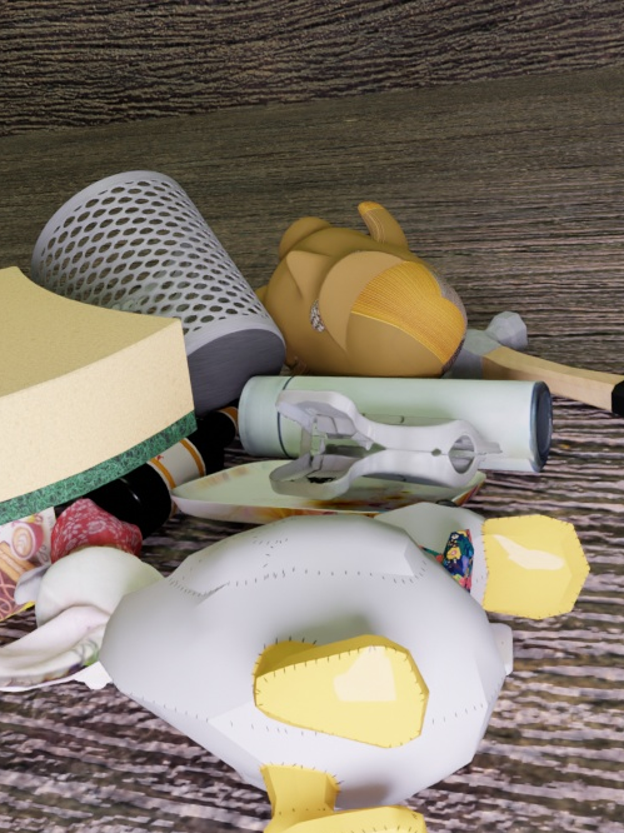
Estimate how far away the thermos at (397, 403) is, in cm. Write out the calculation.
Opposite edges: (239, 417), (552, 427)
Real span across the line of sight ~ 23.7 cm
Span in pixels = sqrt((552 - 239)**2 + (427 - 417)**2) = 313 px
Focal length ~ 1150 px
Depth = focal length * real span / span in pixels = 1150 * 23.7 / 313 = 87.1 cm
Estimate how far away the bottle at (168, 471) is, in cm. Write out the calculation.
Opposite edges: (96, 504), (235, 406)
Real span across the line of sight ~ 13.1 cm
Span in pixels = sqrt((235 - 96)**2 + (504 - 406)**2) = 170 px
Depth = focal length * real span / span in pixels = 1150 * 13.1 / 170 = 88.6 cm
